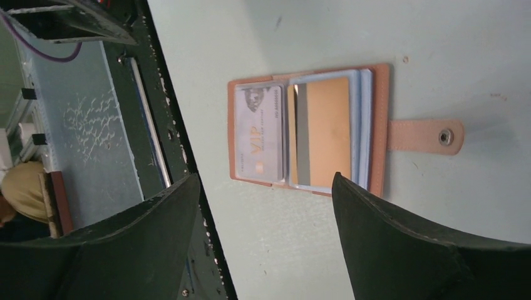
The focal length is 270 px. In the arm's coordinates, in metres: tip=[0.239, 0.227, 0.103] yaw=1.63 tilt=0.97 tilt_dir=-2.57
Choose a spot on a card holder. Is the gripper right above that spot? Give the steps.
Card holder: at (317, 137)
Spot straight below the gripper: (326, 163)
Offset right in the image ~ -0.008 m
Offset up in the image ~ 0.020 m
Image right, in the arm's axes = (cos(yaw), sin(yaw)) = (cos(1.63), sin(1.63)) = (-0.059, 0.998)
Image up, in the arm's axes = (-sin(yaw), cos(yaw)) = (-0.998, -0.059)
Move = offset right * image right + offset up * image up = -0.008 * (-0.059, 0.998) + 0.020 * (-0.998, -0.059) = (-0.019, -0.009) m
New position = tip + move = (0.239, 0.227) + (-0.019, -0.009) = (0.220, 0.218) m
Length of the move = sqrt((-0.019)**2 + (-0.009)**2) = 0.021 m
Lined up (within 0.02 m)? 0.021 >= 0.02, so no
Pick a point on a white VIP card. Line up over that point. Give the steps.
White VIP card: at (258, 104)
Spot straight below the gripper: (326, 163)
Offset right in the image ~ -0.071 m
Offset up in the image ~ 0.050 m
Image right, in the arm's axes = (cos(yaw), sin(yaw)) = (cos(1.63), sin(1.63)) = (-0.059, 0.998)
Image up, in the arm's axes = (-sin(yaw), cos(yaw)) = (-0.998, -0.059)
Move = offset right * image right + offset up * image up = -0.071 * (-0.059, 0.998) + 0.050 * (-0.998, -0.059) = (-0.046, -0.074) m
New position = tip + move = (0.239, 0.227) + (-0.046, -0.074) = (0.193, 0.153) m
Length of the move = sqrt((-0.046)**2 + (-0.074)**2) = 0.087 m
Lined up before the move (within 0.02 m)? 0.087 >= 0.02, so no
